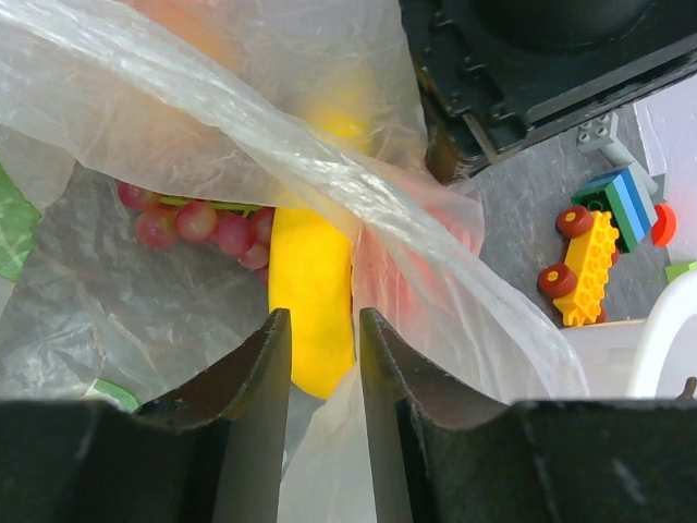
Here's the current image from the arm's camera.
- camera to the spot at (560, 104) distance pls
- 15.0 cm
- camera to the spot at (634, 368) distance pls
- 17.5 cm
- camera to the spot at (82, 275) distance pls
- 19.1 cm
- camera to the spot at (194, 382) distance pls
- 8.7 cm
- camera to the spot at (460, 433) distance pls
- 4.4 cm
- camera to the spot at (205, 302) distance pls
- 22.4 cm
